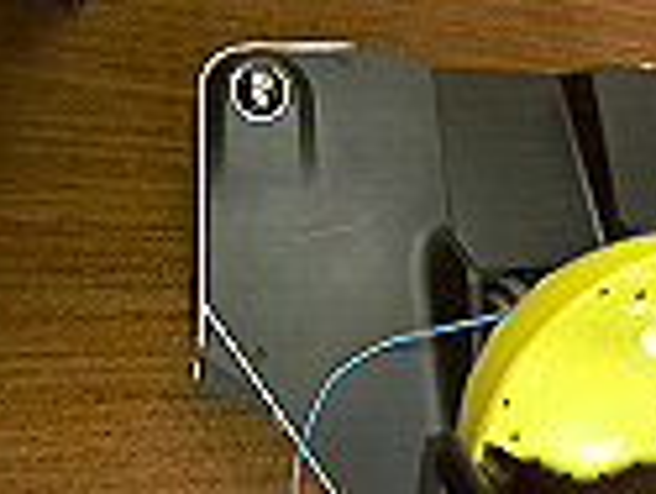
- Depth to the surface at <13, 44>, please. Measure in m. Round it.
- 0.67 meters.
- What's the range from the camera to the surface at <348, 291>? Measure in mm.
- 427 millimeters.
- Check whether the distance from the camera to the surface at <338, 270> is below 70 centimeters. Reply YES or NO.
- YES.
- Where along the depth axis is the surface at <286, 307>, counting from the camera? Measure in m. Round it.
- 0.42 meters.
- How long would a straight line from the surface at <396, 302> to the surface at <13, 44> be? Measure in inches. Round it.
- 24 inches.
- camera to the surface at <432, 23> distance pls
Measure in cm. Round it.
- 63 centimeters.
